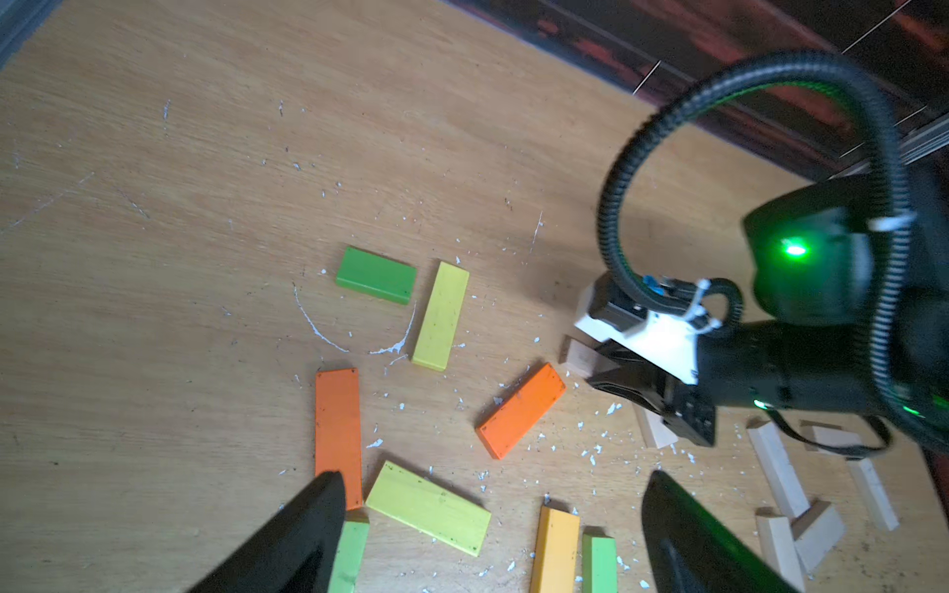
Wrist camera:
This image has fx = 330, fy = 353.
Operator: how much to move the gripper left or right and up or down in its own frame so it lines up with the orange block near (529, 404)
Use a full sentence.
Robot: To center the orange block near (529, 404) on the tool axis, the gripper moves 3.8 cm right and 11.8 cm down.
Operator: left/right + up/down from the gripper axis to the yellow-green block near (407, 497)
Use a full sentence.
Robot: The planar move that aligns the end effector with the yellow-green block near (407, 497) is 5.5 cm left and 13.3 cm down.
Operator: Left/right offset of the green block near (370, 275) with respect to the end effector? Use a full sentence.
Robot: To line the gripper up with the green block near (370, 275), it needs to move 9.5 cm left.
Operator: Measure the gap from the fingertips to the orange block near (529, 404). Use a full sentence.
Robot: The orange block near (529, 404) sits 19.9 cm from the gripper's fingertips.
